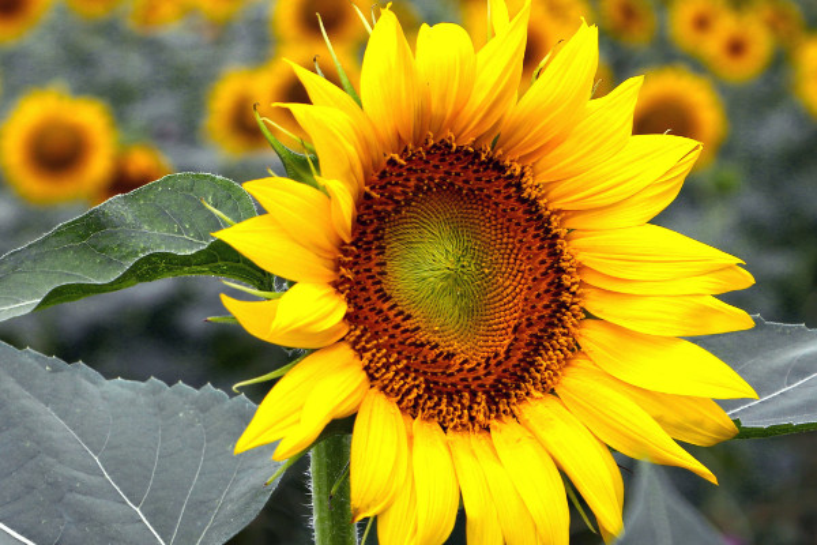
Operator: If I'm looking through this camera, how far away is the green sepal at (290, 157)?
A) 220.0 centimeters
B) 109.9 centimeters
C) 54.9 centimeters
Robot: C
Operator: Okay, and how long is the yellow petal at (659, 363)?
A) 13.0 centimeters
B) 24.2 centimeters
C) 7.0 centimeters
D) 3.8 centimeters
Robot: C
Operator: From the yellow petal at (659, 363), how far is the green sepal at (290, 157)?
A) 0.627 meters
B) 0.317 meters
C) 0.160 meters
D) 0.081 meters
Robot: C
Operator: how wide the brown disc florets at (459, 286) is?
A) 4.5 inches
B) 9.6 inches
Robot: A
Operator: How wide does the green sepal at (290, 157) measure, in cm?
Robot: 1.1 centimeters
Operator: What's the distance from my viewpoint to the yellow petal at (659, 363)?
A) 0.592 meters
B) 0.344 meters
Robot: A
